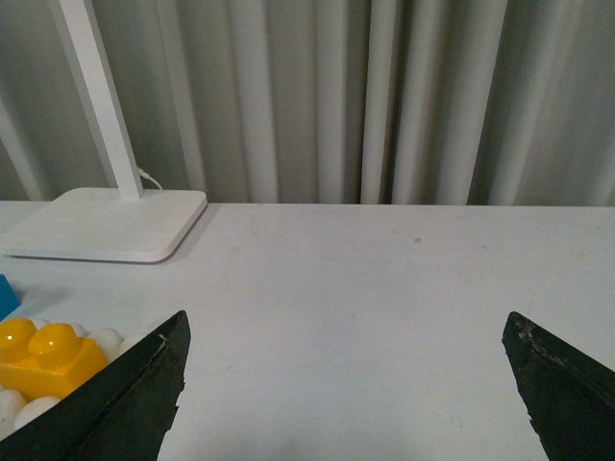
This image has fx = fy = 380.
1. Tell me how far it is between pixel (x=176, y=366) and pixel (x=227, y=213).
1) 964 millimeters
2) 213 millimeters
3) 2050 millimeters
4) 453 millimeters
4
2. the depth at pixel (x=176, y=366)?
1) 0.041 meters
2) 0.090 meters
2
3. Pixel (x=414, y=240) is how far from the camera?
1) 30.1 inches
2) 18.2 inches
2
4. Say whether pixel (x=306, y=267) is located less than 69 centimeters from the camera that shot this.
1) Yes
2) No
1
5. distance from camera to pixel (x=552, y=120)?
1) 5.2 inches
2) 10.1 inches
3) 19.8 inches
3
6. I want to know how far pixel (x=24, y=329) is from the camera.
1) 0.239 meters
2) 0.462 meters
1
